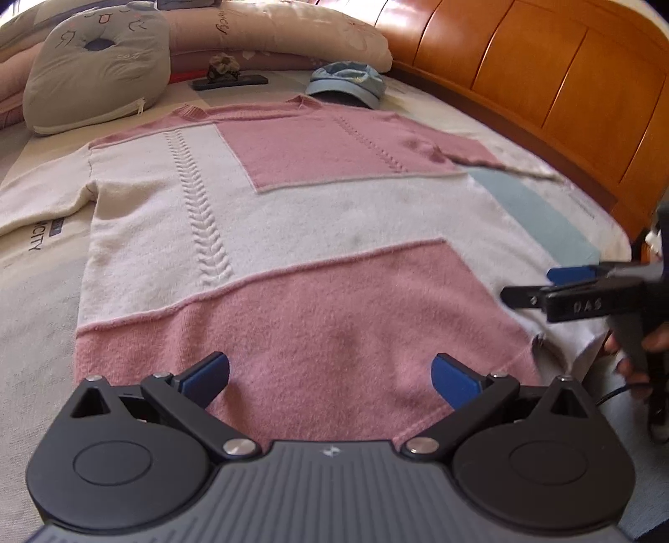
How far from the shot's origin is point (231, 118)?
1.221 ft

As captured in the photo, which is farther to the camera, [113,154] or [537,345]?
[113,154]

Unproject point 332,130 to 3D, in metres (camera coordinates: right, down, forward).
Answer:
(0.001, -0.212, 0.399)

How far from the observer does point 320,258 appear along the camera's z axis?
21.8 cm

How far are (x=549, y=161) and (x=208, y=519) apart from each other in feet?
2.94

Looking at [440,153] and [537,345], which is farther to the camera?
[440,153]

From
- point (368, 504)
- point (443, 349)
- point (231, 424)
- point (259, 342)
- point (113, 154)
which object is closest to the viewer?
point (368, 504)

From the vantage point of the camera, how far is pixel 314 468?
0.183 ft

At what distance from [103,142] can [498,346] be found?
0.48 meters

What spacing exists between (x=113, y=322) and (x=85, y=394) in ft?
0.31

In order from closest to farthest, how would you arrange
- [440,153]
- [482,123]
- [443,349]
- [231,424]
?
[231,424] → [443,349] → [440,153] → [482,123]

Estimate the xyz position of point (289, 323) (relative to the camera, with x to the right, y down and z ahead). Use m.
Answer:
(-0.024, 0.023, 0.176)

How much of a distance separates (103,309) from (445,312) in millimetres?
224

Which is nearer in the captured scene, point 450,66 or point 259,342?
point 259,342

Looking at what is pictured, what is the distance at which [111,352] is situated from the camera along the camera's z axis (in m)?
0.14

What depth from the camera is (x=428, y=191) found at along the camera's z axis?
323mm

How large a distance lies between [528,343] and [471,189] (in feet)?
0.73

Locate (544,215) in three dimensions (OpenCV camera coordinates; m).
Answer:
(0.313, -0.098, 0.374)

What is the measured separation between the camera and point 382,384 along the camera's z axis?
0.529 ft

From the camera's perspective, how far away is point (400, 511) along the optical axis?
0.04 m

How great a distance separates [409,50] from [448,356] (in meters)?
1.14

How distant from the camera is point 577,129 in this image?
0.53 metres

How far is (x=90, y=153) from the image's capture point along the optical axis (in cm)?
27.0
